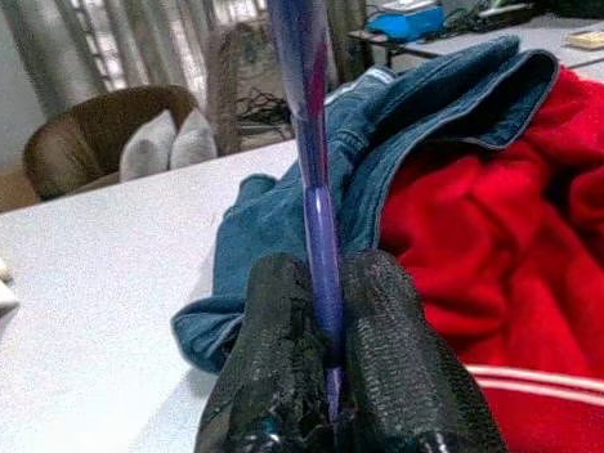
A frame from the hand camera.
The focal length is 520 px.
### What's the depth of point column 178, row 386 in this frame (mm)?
330

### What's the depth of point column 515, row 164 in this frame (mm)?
310

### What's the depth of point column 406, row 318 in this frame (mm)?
72

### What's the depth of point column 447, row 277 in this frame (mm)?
275

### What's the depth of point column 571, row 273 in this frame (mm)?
273

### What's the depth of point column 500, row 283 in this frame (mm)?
276

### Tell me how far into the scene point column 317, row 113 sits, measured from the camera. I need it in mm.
84

